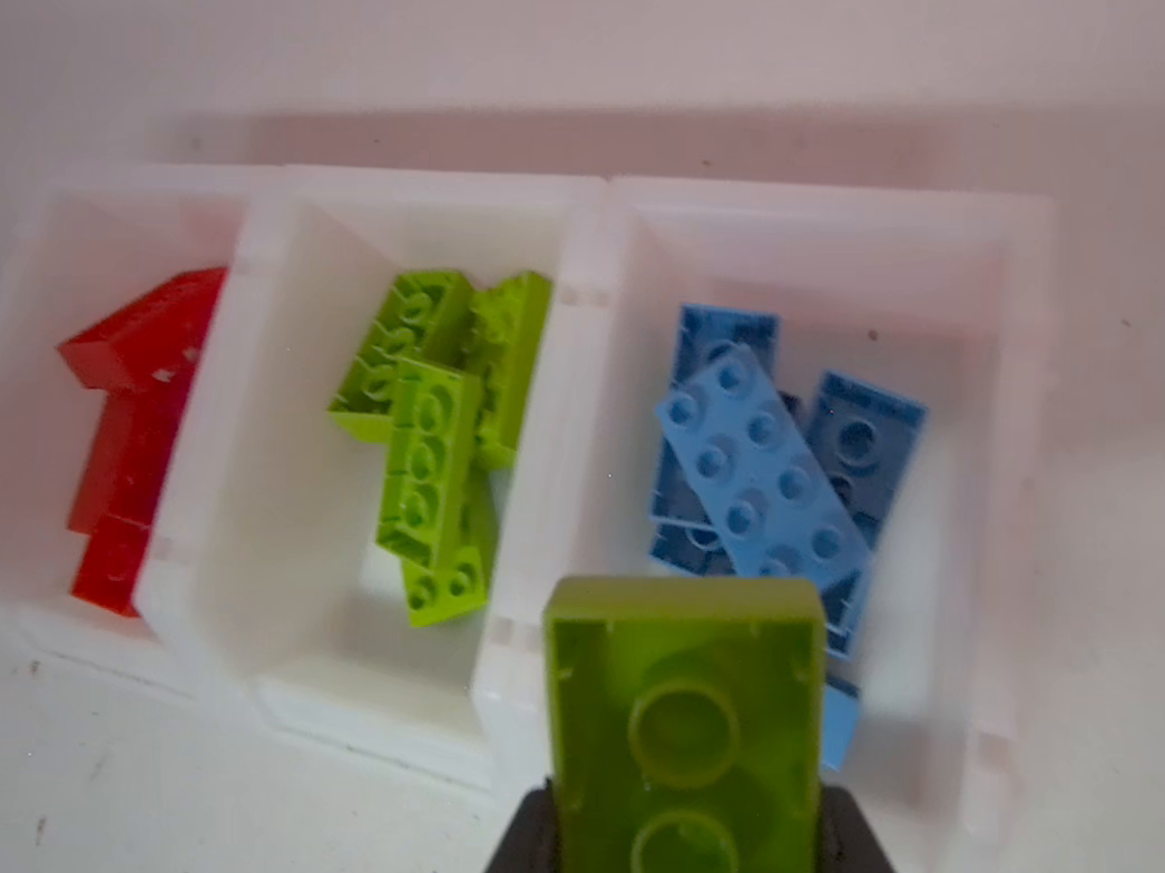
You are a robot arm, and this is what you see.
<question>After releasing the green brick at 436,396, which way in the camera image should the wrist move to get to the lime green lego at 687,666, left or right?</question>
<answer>Right</answer>
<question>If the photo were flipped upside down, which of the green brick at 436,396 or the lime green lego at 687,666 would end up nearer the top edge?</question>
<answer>The lime green lego</answer>
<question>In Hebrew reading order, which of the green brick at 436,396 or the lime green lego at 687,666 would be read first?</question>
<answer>The lime green lego</answer>
